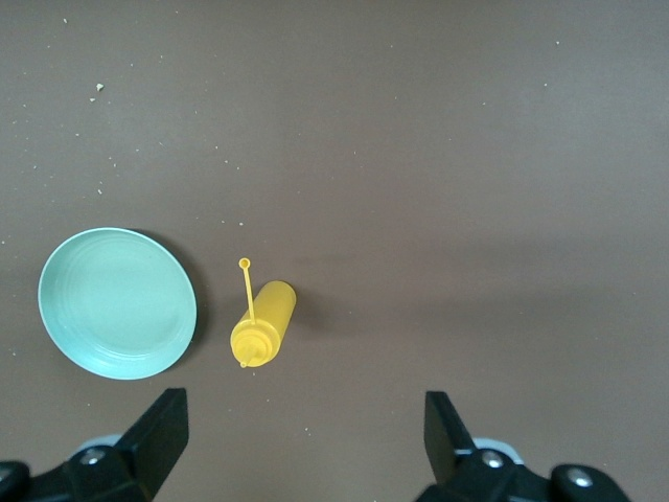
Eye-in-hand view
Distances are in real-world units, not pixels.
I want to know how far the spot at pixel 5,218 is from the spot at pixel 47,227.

about 5.3 centimeters

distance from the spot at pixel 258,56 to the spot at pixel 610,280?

about 51.4 centimeters

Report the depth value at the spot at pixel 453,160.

about 48.4 centimeters

